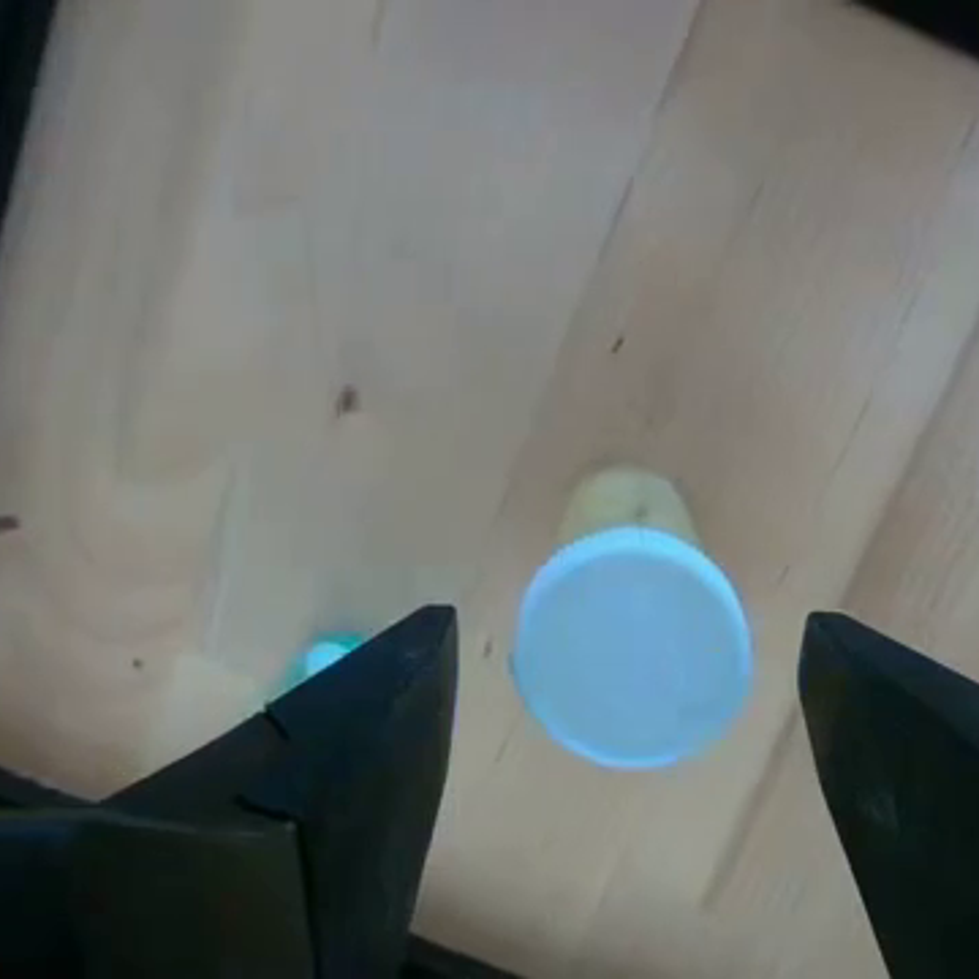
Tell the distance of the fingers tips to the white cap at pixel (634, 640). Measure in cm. I estimate 2.3 cm.
